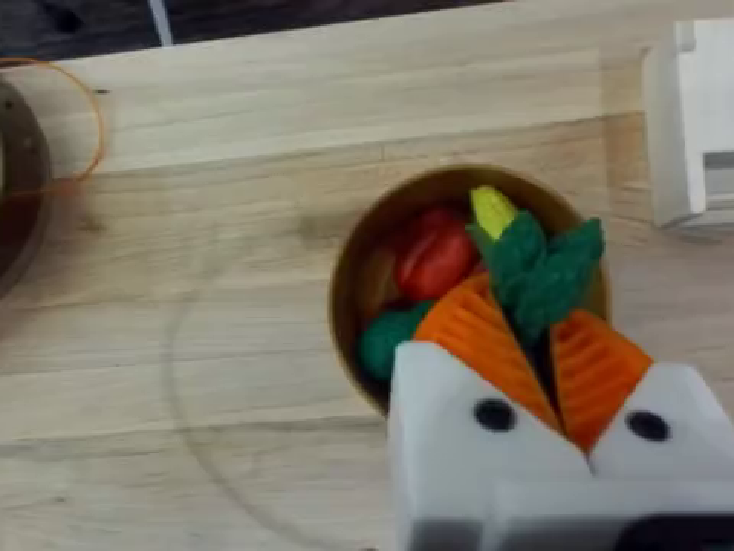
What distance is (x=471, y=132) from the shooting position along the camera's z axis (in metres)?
0.38

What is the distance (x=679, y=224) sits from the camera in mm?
351

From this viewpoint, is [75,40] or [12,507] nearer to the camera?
[12,507]

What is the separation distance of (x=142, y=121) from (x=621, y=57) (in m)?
0.34

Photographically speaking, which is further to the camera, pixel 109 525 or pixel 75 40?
pixel 75 40

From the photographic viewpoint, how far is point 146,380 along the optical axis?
0.39 m

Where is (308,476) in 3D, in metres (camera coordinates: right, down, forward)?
(-0.039, 0.134, 0.372)

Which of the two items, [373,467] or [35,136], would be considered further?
[35,136]

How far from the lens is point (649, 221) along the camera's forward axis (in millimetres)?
364

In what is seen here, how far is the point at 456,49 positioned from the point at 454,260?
0.17 m

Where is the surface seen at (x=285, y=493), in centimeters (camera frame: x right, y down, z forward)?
(-5.5, 14.6, 37.2)

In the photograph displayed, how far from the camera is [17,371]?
0.40 metres

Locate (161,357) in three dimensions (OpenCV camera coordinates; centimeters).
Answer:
(-14.3, 5.7, 38.9)

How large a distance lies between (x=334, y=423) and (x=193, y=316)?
0.402ft

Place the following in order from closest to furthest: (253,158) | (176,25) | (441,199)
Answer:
(441,199), (253,158), (176,25)

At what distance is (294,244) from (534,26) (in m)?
0.22

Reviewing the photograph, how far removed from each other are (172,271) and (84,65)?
168 mm

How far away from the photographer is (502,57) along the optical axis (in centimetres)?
38.3

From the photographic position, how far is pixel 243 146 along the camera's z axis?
0.40m

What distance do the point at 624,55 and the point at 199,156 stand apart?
0.986 ft

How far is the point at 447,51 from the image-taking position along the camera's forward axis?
0.39 m

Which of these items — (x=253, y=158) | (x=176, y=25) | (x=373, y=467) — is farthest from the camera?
(x=176, y=25)

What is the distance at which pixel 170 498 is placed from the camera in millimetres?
380
